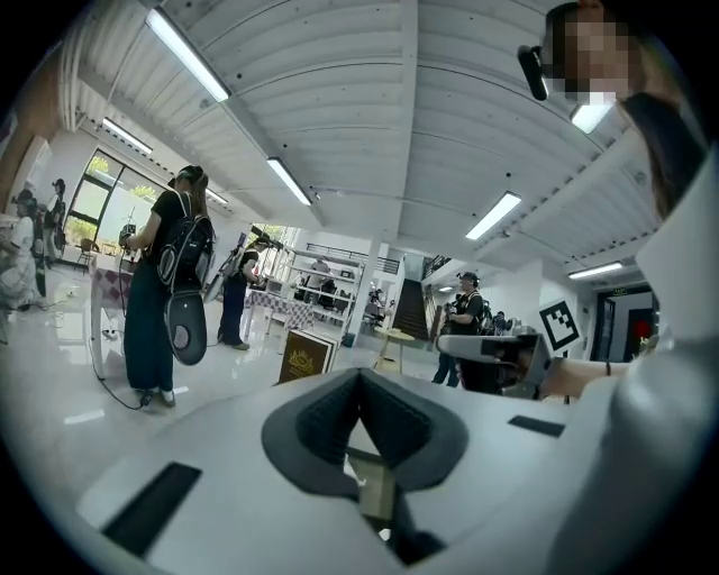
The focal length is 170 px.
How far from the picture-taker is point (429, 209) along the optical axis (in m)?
2.754

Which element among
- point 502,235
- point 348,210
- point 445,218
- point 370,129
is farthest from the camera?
point 348,210

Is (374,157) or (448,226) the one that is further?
(448,226)

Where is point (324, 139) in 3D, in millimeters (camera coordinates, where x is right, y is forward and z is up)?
(-454, 1779, 1923)

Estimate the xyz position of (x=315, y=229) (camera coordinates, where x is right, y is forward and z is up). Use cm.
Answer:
(-118.6, 438.1, 155.4)

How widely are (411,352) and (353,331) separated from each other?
1.413m

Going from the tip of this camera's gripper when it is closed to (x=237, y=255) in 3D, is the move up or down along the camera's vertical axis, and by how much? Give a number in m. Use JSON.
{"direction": "up", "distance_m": 0.449}

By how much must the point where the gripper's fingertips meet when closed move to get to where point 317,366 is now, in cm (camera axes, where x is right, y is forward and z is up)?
(-14.0, 39.0, -20.0)

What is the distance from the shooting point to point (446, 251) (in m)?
3.808

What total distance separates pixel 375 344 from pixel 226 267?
3.263 m

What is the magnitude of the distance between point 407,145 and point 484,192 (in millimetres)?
1363

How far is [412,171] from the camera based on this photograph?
200.9 cm

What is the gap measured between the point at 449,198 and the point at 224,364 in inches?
152.18

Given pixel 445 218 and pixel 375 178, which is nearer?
pixel 375 178

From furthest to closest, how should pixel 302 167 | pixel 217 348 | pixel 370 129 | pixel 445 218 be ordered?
pixel 445 218, pixel 302 167, pixel 217 348, pixel 370 129

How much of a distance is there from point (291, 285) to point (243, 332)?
1.248m

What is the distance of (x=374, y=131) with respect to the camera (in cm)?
154.4

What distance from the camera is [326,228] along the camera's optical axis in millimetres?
4339

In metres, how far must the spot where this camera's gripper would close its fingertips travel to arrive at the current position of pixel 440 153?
2.394

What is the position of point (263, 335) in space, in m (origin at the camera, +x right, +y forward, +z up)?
(-1.706, 2.742, -0.866)

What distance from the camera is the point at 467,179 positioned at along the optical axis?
1802 millimetres

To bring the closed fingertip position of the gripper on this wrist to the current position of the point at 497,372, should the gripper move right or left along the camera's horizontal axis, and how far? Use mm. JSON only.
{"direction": "right", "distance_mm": 174}

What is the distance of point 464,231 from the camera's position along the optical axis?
306.8 centimetres

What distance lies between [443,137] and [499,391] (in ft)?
7.352

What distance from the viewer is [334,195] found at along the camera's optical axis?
3.058m

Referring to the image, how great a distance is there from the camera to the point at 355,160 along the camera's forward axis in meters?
2.056

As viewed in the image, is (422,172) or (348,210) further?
(348,210)
